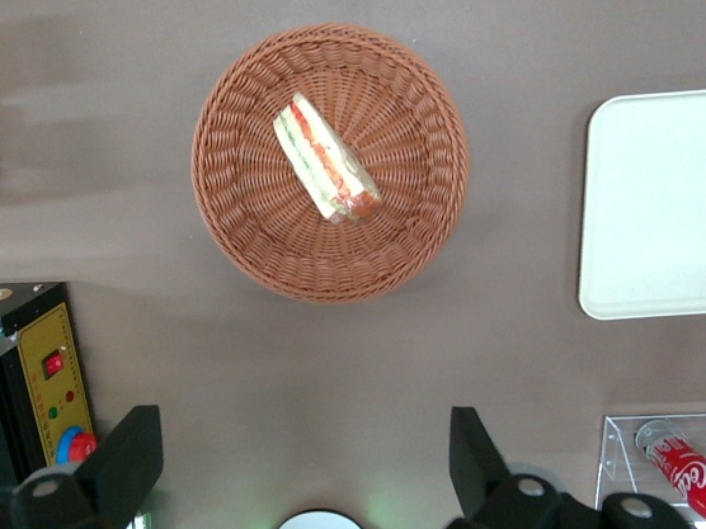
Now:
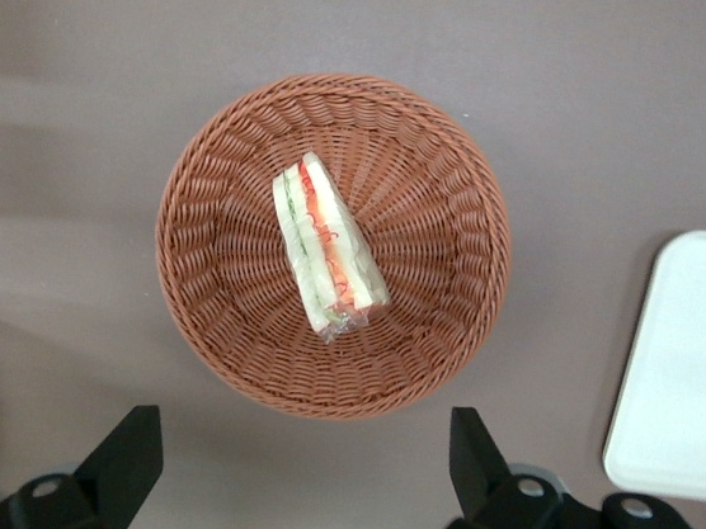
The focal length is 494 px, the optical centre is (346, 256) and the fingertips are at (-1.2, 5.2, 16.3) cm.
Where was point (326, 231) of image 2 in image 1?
[321, 147]
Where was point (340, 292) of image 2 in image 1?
[339, 186]
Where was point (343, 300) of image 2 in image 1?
[342, 191]
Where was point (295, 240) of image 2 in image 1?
[298, 159]
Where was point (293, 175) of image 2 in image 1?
[288, 114]
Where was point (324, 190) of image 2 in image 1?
[313, 118]
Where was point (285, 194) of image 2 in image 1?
[284, 129]
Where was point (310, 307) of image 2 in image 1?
[319, 201]
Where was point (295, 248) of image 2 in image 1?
[299, 164]
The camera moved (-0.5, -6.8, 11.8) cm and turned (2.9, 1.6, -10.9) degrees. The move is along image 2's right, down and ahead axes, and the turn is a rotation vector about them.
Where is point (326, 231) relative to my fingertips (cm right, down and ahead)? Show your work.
Match in image 1: (321, 147)
Lens distortion: small
With the camera's turn undone = (321, 147) rotated by (-2.9, -1.6, 10.9) degrees = (326, 169)
Disparity in y = 169 − 231 = -62 px
Pixels from centre = 169 − 256 = -87 px
Depth = (focal length × move down − pixels from centre × move ahead) / disparity = (494 × (-6.8) − (-87) × 11.8) / (-62) = (-3359.2 − (-1026.6)) / (-62) = -2332.6 / (-62) = 37.6 cm
Right of the camera = (x − centre x) × depth / focal length = (326 − 346) × 37.6 / 494 = -1.5 cm
Down from the camera = (y − centre y) × depth / focal length = (231 − 256) × 37.6 / 494 = -1.9 cm
Offset = (right, down, depth) − fingertips = (-1.5, -1.9, 37.6) − (-1.2, 5.2, 16.3) = (-0.3, -7.1, 21.3) cm
Between the fingers? no
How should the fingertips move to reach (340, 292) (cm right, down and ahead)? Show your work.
Match in image 1: (339, 186)
Lens distortion: small
With the camera's turn undone = (339, 186) rotated by (-2.9, -1.6, 10.9) degrees = (336, 210)
Disparity in y = 210 − 292 = -82 px
Pixels from centre = 210 − 256 = -46 px
Depth = (focal length × move down − pixels from centre × move ahead) / disparity = (494 × (-6.8) − (-46) × 11.8) / (-82) = (-3359.2 − (-542.8)) / (-82) = -2816.4 / (-82) = 34.3 cm
Right of the camera = (x − centre x) × depth / focal length = (340 − 346) × 34.3 / 494 = -0.4 cm
Down from the camera = (y − centre y) × depth / focal length = (292 − 256) × 34.3 / 494 = 2.5 cm
Offset = (right, down, depth) − fingertips = (-0.4, 2.5, 34.3) − (-1.2, 5.2, 16.3) = (0.8, -2.7, 18.0) cm
Between the fingers? no
